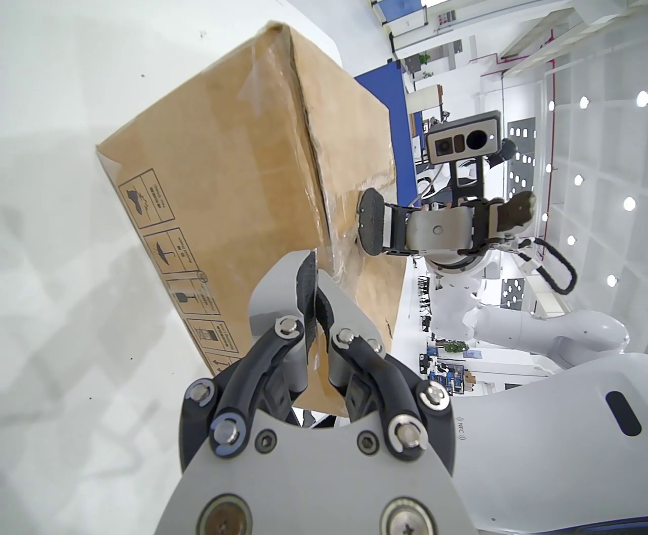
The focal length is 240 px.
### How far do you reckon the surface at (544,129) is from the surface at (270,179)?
About 9.427 m.

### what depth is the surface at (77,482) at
About 0.135 m.

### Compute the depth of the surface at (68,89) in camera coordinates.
About 0.147 m.

